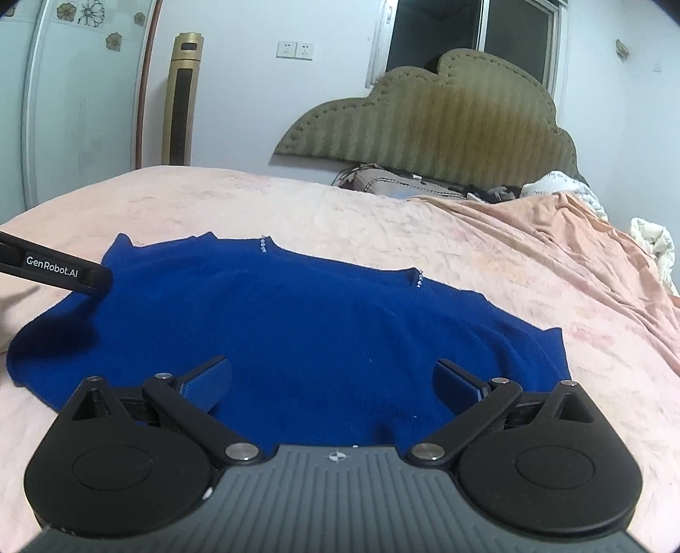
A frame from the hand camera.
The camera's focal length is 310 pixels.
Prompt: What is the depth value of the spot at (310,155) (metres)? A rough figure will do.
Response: Looks like 1.38 m.

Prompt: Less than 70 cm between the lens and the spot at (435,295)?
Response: yes

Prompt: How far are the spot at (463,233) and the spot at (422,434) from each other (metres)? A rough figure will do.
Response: Around 0.49 m.

